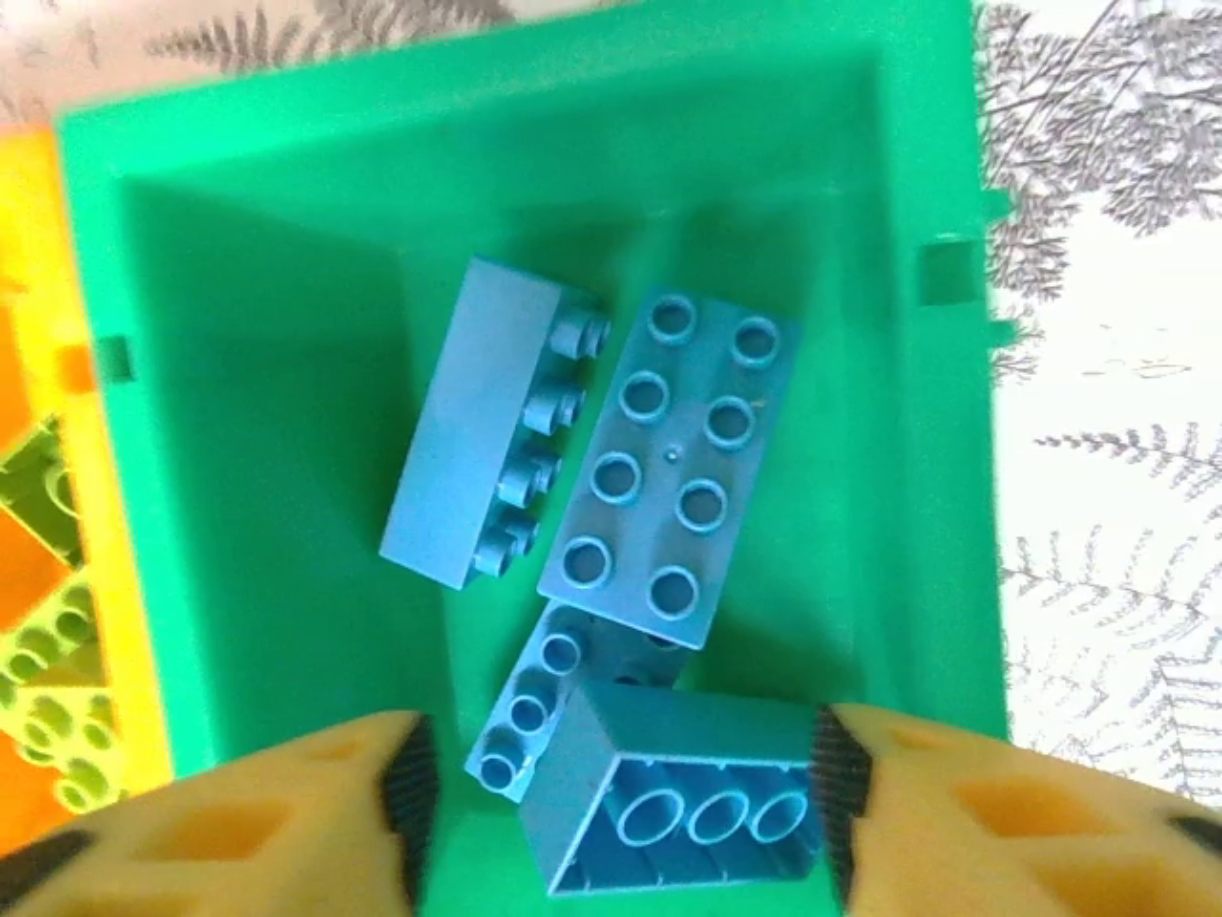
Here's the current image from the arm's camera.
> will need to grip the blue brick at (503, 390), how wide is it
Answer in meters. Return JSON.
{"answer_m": 0.029}
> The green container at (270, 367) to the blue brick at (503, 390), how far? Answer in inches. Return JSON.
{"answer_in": 1.6}
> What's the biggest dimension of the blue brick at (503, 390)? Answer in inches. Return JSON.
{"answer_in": 2.5}
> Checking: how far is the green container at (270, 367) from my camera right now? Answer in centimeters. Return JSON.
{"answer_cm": 12.8}
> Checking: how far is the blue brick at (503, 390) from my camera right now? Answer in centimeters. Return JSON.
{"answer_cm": 14.1}
